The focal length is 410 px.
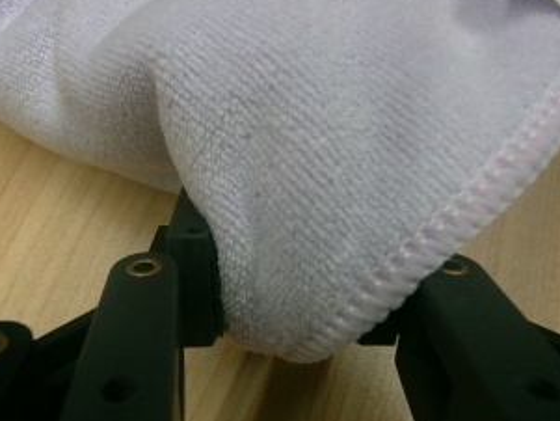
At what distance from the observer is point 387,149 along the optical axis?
0.070 meters

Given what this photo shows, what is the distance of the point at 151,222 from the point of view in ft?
0.368

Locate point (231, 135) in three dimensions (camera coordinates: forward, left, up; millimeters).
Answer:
(77, 9, 14)

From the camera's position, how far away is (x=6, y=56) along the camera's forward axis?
0.097m

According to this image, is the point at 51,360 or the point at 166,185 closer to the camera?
the point at 51,360

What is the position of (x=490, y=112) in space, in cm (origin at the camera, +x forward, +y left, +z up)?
(7.0, -3.5, 1.6)

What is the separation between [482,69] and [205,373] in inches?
3.44

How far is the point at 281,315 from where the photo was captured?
0.074 metres

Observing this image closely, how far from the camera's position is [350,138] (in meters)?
0.070

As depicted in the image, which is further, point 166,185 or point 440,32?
point 166,185

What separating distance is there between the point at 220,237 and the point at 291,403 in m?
0.046

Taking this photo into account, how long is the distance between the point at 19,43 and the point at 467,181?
10.8 centimetres

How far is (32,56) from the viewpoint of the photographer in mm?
97

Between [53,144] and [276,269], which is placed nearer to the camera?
[276,269]

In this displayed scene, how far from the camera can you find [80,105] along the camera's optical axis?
9.2 cm

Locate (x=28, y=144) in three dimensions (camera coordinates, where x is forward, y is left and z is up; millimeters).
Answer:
(122, 81, 21)

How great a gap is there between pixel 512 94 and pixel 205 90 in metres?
0.054

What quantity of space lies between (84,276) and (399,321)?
8.0cm

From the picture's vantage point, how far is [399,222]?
0.223ft

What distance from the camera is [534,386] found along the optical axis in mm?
51
